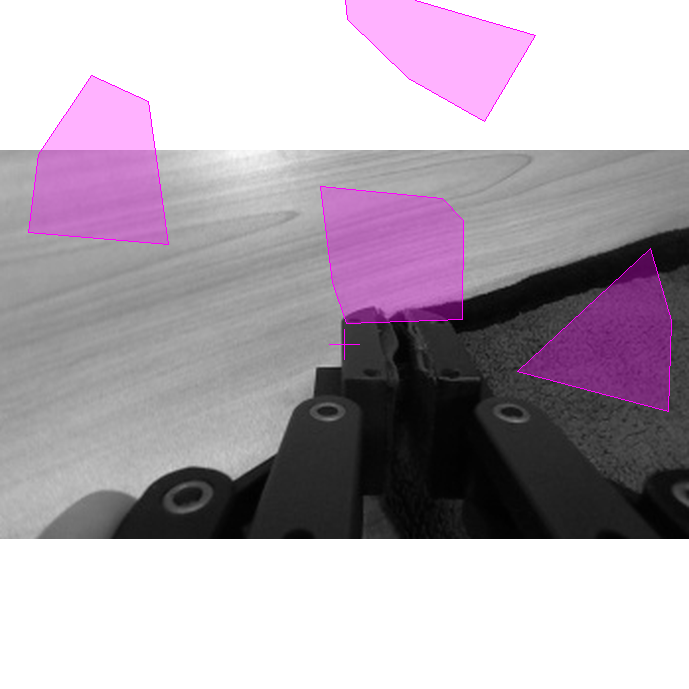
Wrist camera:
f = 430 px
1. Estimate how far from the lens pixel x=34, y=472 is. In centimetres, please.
I'd estimate 9.6 cm.
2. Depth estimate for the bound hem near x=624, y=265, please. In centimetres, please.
It's about 14.1 cm away.
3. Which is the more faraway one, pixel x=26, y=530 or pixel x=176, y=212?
It would be pixel x=176, y=212.
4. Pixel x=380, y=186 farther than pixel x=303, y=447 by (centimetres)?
Around 8.6 cm deeper.
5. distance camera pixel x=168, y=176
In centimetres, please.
It's about 14.0 cm away.
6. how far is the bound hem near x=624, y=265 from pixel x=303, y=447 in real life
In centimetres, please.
About 13.3 cm, straight-line.
